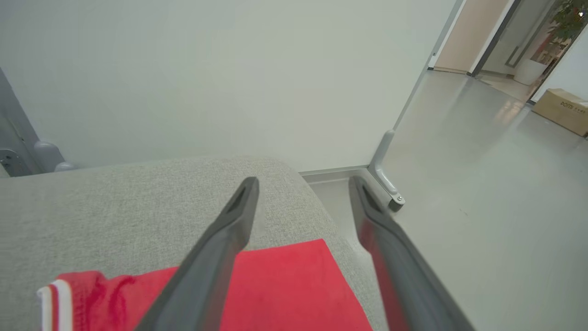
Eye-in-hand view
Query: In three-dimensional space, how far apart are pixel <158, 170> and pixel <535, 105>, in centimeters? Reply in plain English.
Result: The vector from pixel <158, 170> to pixel <535, 105> has a length of 341.5 cm.
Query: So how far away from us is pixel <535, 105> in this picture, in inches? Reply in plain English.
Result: The distance between the lens and pixel <535, 105> is 88.1 in.
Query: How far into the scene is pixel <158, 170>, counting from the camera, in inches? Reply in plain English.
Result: Relative to the camera, pixel <158, 170> sits at a depth of 10.6 in.
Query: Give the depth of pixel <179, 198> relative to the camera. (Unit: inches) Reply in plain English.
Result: The distance between the lens and pixel <179, 198> is 9.7 in.
